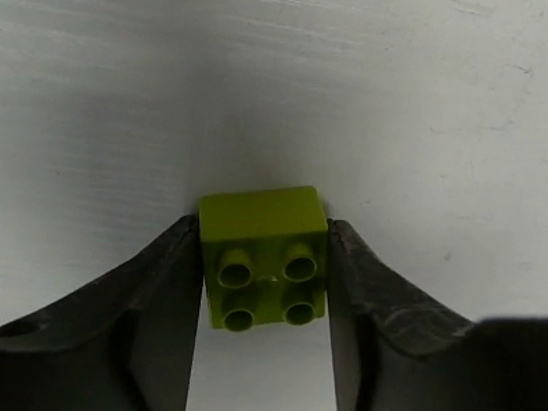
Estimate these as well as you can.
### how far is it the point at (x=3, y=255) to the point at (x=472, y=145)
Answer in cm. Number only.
13.2

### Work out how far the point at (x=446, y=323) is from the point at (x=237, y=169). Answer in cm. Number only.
7.8

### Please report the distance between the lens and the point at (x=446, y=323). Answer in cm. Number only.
7.9

